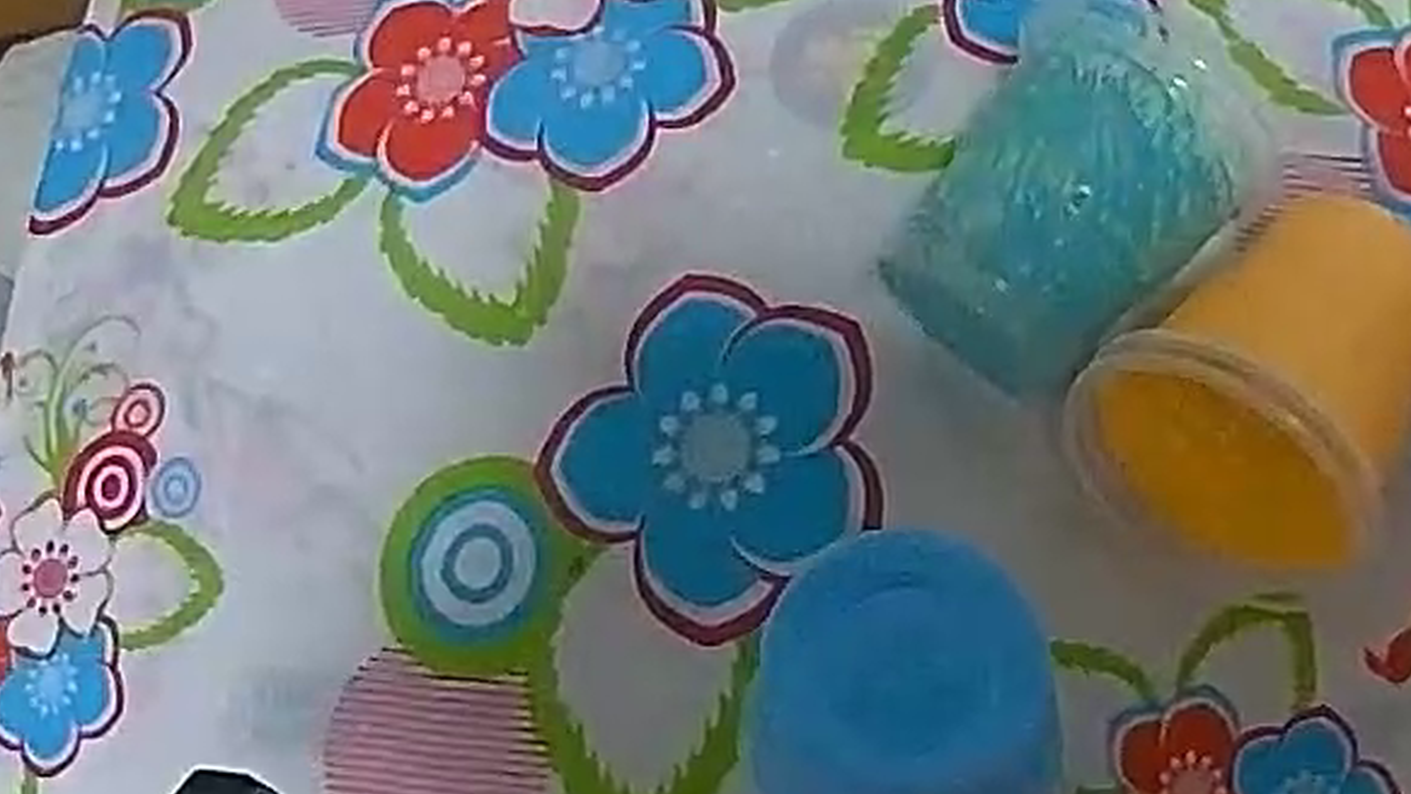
Looking from the camera, should the label 'the blue cup seen at 901,708 is on the left of the orange cup seen at 1320,359' be rejected? Return JSON. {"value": "no"}
If I'm looking into the lens and want the blue cup seen at 901,708 moved next to the orange cup seen at 1320,359, do I move it to my left or right? Return JSON. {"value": "left"}
